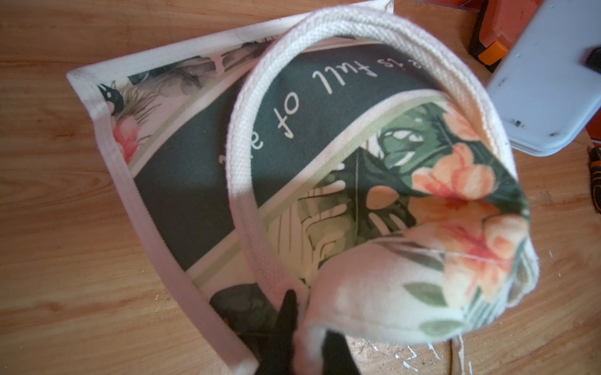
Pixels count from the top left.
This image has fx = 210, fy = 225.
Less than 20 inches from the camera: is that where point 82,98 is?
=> yes
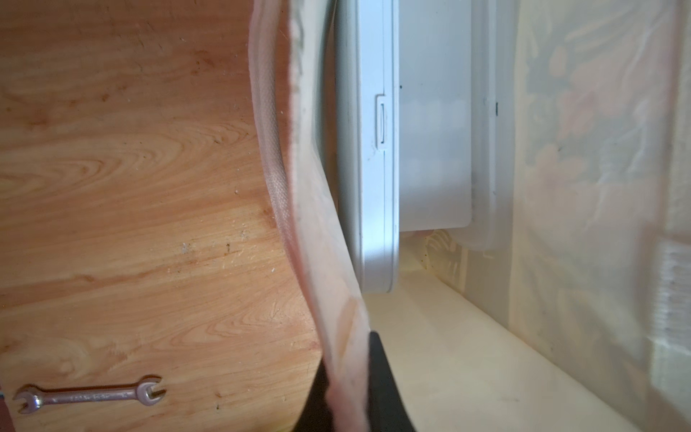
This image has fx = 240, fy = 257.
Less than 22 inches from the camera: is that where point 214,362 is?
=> yes
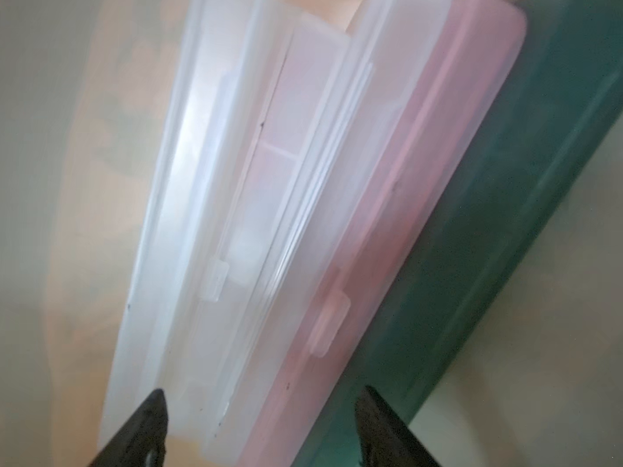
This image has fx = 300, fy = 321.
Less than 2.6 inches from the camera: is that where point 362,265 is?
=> no
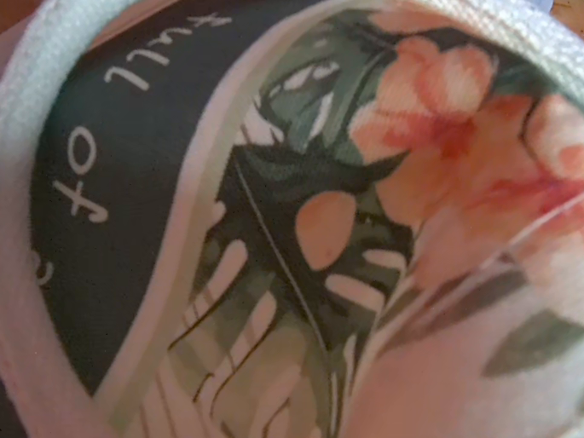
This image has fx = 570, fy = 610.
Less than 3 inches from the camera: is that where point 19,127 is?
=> no
